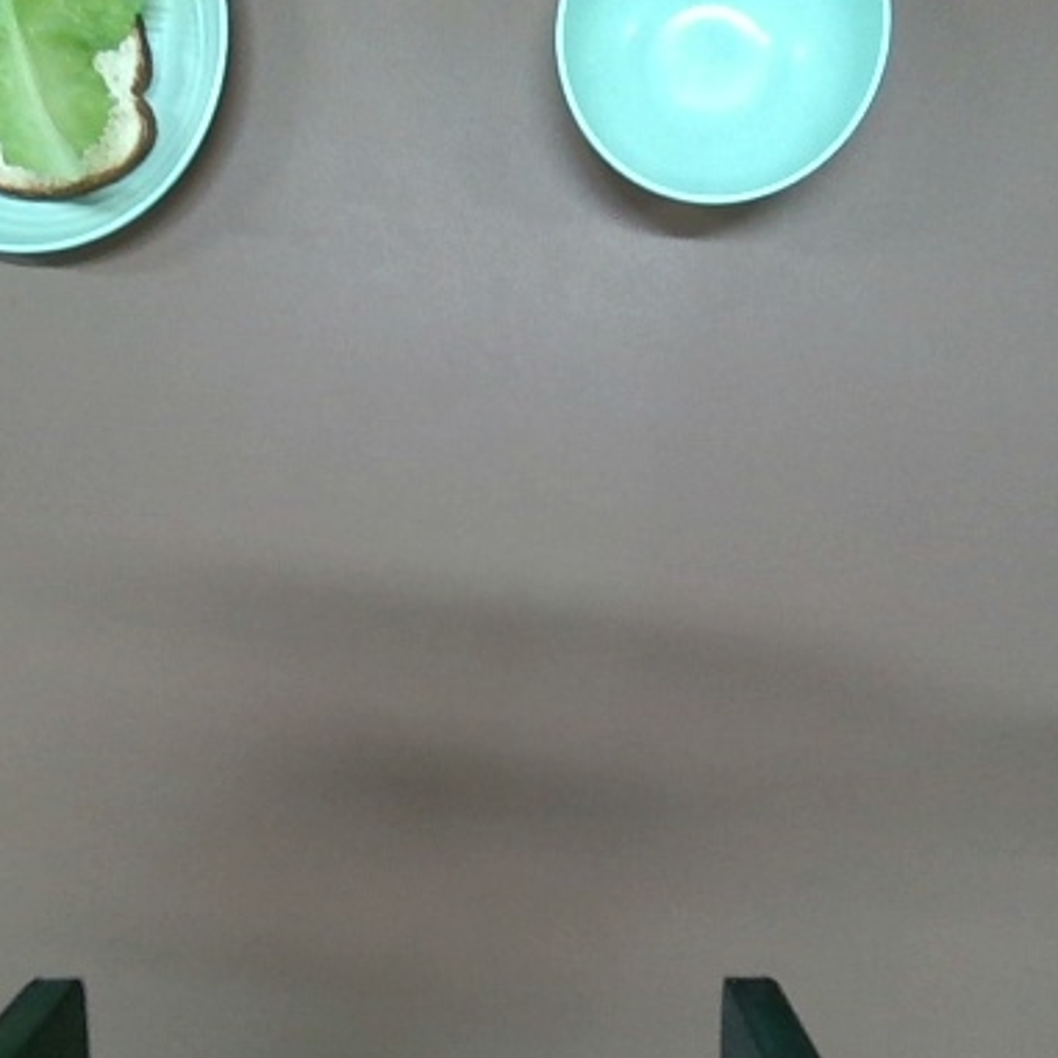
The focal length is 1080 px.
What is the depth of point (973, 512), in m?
0.52
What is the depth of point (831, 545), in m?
0.53
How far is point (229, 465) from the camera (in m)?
0.53
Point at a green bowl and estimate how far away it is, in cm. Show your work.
Position in the image: (723, 51)
Edge pixels: (556, 62), (887, 62)
Size in the image = 887 - 556 = 331 px
Physical size ≈ 13.5 cm
Distance from the camera = focal length × physical size / size in the image = 1080 × 13.5 / 331 = 44.0 cm
